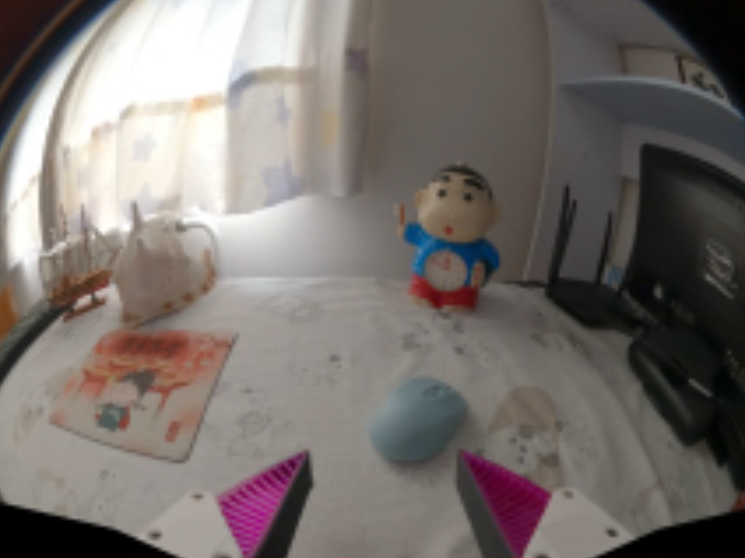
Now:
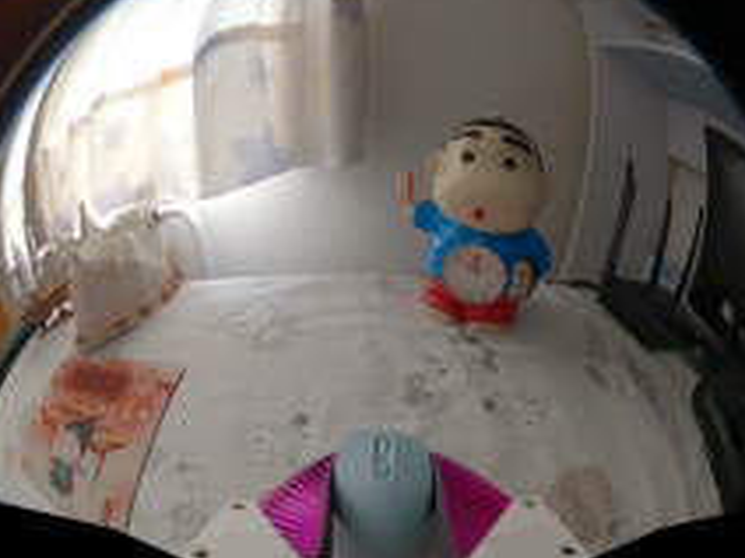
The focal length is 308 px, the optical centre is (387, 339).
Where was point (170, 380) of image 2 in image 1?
[227, 340]
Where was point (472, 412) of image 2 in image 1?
[448, 354]
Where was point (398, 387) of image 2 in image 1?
[398, 341]
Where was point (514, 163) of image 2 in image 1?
[471, 196]
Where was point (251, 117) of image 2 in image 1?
[275, 150]
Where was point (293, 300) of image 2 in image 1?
[315, 292]
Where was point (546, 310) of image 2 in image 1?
[501, 301]
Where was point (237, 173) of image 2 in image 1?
[263, 196]
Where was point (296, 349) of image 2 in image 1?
[324, 321]
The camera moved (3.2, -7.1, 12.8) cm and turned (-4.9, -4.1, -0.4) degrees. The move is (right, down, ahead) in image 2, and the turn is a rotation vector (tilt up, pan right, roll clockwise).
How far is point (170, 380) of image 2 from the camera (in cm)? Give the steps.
Same point in image 1: (227, 340)
Lens distortion: too large to triangulate
Depth ≈ 24.2 cm
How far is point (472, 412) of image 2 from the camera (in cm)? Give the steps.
Same point in image 1: (448, 354)
Lens distortion: small
Without the rotation = (448, 354) rotated by (4.9, 4.1, 0.4) degrees = (471, 328)
Shift in y = 328 - 412 = -84 px
Pixels from centre = 328 - 339 = -11 px
Depth = (focal length * move down - pixels from centre * move ahead) / shift = (308 * (-7.1) - (-11) * 12.8) / (-84) = (-2186.8 - (-140.8)) / (-84) = -2046 / (-84) = 24.4 cm
